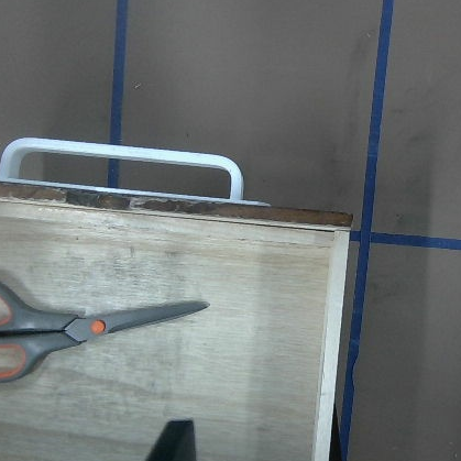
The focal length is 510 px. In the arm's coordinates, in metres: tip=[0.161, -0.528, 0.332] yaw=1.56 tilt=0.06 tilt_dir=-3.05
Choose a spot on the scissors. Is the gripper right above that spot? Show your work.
Scissors: pixel (19, 333)
Spot straight below the gripper: (332, 318)
Offset right in the image ≈ -0.228 m
Offset up in the image ≈ -0.012 m
Image right, in the arm's axes = (cos(yaw), sin(yaw)) = (cos(1.56), sin(1.56)) = (0.011, 1.000)
Image up, in the arm's axes = (-sin(yaw), cos(yaw)) = (-1.000, 0.011)
Move = offset right * image right + offset up * image up = -0.228 * (0.011, 1.000) + (-0.012) * (-1.000, 0.011) = (0.009, -0.228) m
Target = tip + move = (0.161, -0.528) + (0.009, -0.228) = (0.170, -0.756) m
Distance to move = sqrt(0.009^2 + (-0.228)^2) = 0.228 m
Lined up (within 0.02 m)? 0.228 >= 0.02, so no
